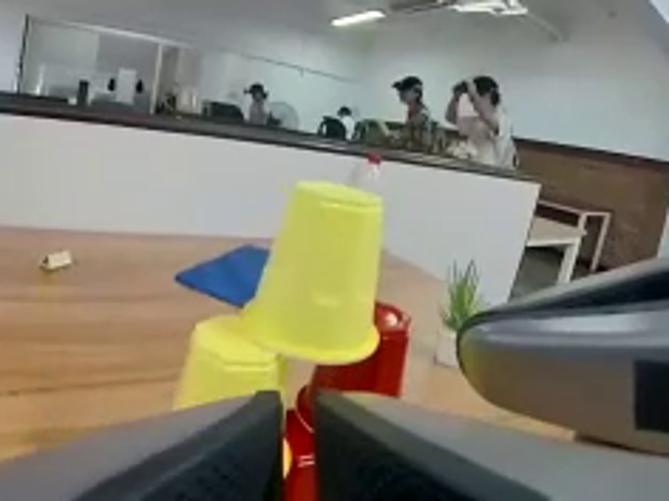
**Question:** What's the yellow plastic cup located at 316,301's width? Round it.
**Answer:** roughly 5 cm

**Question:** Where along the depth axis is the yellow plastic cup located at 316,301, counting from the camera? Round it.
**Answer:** Depth: 19 cm.

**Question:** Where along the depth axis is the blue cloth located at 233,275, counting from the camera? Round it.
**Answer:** 67 cm from the camera.

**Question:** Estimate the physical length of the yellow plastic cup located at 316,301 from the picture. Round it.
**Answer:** Roughly 8 cm at its longest.

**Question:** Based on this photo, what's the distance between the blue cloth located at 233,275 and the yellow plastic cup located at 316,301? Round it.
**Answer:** About 49 cm.

